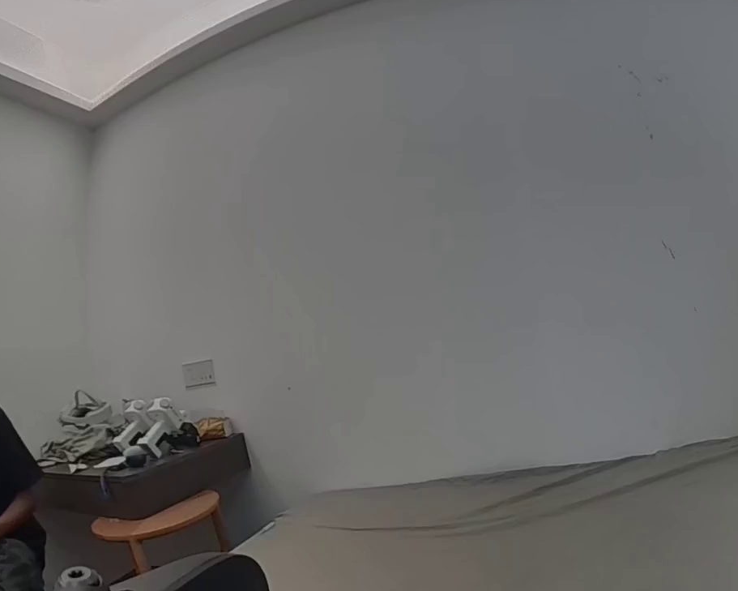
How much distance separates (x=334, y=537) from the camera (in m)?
1.16

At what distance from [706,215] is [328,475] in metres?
1.59

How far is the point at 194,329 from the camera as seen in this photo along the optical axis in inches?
73.80

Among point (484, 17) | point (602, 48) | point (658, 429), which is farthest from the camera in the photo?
point (484, 17)

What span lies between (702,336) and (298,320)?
1.38 metres

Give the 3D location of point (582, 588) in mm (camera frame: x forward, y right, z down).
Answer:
(638, 342, 524)

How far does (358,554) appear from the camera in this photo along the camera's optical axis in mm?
1025

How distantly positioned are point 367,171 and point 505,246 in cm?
56.0

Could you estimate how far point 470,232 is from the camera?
4.766 feet

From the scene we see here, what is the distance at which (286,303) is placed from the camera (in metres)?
1.70

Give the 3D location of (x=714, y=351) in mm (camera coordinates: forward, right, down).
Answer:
(1125, 1053, 164)

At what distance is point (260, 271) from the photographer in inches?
69.07

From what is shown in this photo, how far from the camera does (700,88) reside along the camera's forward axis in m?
1.18

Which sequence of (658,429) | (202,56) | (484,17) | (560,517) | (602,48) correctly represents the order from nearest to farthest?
(560,517) → (658,429) → (602,48) → (484,17) → (202,56)

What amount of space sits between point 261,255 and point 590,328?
3.964 ft

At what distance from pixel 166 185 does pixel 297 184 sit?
727 mm

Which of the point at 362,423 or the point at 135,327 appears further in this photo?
the point at 135,327

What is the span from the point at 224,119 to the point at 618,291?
1.71 meters

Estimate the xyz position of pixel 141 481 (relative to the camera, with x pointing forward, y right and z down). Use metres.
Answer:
(1.274, -0.738, 0.526)

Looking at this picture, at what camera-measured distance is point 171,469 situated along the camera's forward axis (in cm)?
139.4

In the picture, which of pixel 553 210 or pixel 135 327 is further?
pixel 135 327

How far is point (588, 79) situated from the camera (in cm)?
133.2

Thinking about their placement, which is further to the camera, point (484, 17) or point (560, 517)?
point (484, 17)
